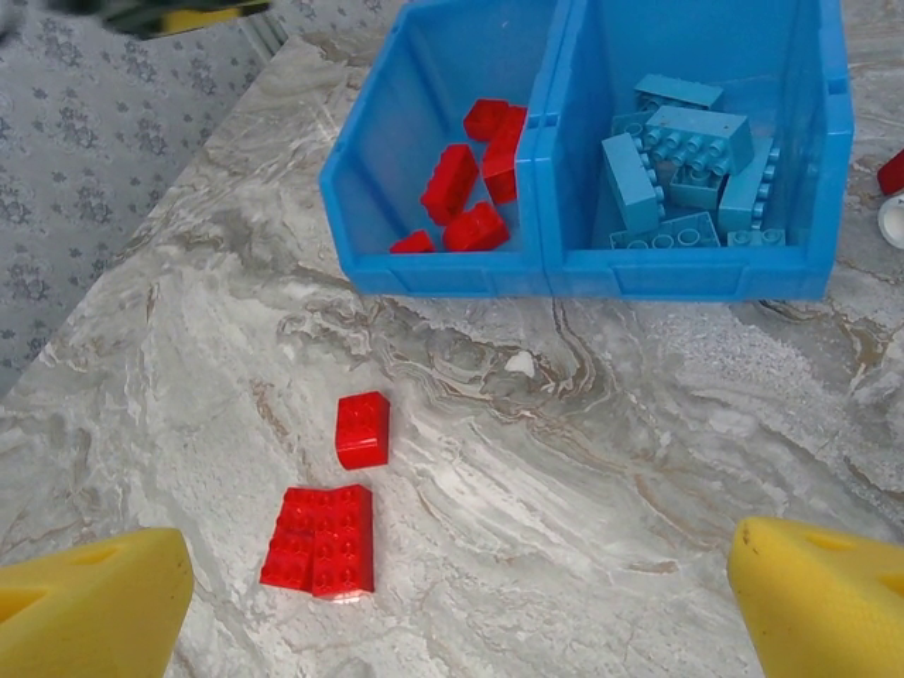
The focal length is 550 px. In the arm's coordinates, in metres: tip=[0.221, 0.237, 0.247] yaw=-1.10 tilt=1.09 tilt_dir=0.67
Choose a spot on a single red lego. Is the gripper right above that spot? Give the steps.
Single red lego: pixel (362, 430)
Going straight down, the gripper lands at: (628, 659)
Offset right in the image: about -0.145 m
Offset up in the image: about 0.139 m
Image right, in the arm's axes = (cos(yaw), sin(yaw)) = (cos(-1.10), sin(-1.10)) = (0.454, -0.891)
Image up, in the arm's axes = (-sin(yaw), cos(yaw)) = (0.891, 0.454)
Move = offset right * image right + offset up * image up = -0.145 * (0.454, -0.891) + 0.139 * (0.891, 0.454) = (0.058, 0.192) m
Target = tip + move = (0.221, 0.237) + (0.058, 0.192) = (0.279, 0.429) m
Length of the move = sqrt(0.058^2 + 0.192^2) = 0.201 m
Lined up (within 0.02 m)? 0.201 >= 0.02, so no
